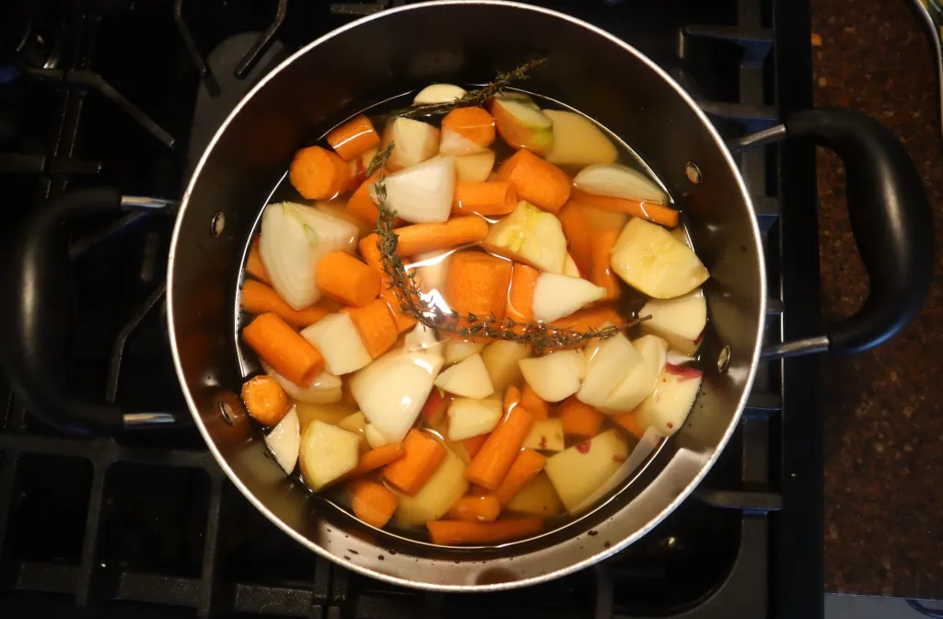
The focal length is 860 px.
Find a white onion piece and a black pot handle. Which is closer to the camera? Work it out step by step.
White onion piece: pixel (300, 247), depth ≈ 45.8 cm
Black pot handle: pixel (873, 228), depth ≈ 40.2 cm
Compare the depths: 40.2 < 45.8
Answer: black pot handle
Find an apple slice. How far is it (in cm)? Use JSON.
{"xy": [656, 262], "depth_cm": 46.3}
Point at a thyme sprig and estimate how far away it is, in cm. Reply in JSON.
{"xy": [456, 319], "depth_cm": 44.8}
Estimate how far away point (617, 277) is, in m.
0.47
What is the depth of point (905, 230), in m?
0.40
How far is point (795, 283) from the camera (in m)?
0.46
